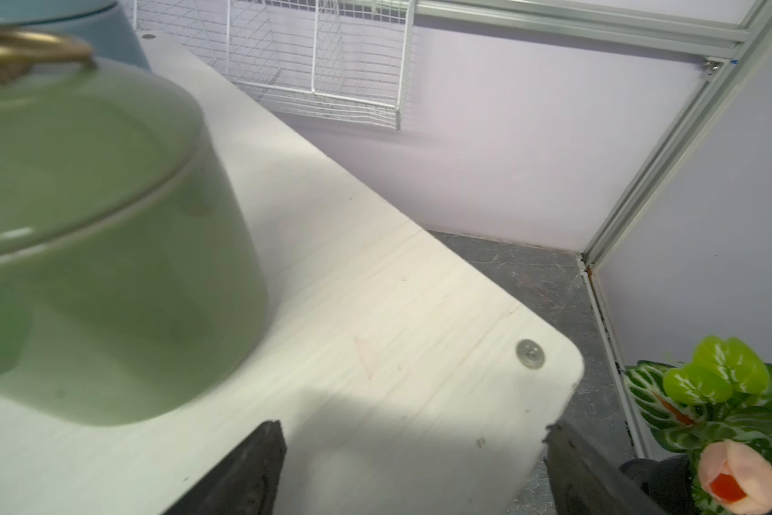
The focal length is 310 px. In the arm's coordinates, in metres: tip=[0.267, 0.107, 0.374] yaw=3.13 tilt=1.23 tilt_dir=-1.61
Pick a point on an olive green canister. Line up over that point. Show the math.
Olive green canister: at (118, 288)
Going straight down, the gripper lands at: (410, 454)
Gap right in the picture ≈ -0.070 m
Gap up in the picture ≈ 0.015 m
Picture right, in the arm's axes = (cos(yaw), sin(yaw)) = (cos(3.13), sin(3.13)) = (-1.000, 0.012)
Picture up, in the arm's axes = (-sin(yaw), cos(yaw)) = (-0.012, -1.000)
Move = gap right × picture right + gap up × picture up = -0.070 × (-1.000, 0.012) + 0.015 × (-0.012, -1.000) = (0.070, -0.016) m
Target = tip + move = (0.267, 0.107) + (0.070, -0.016) = (0.337, 0.091) m
Length of the move = √(0.070² + (-0.016)²) = 0.072 m
Already lined up (within 0.02 m)? 0.072 ≥ 0.02, so no
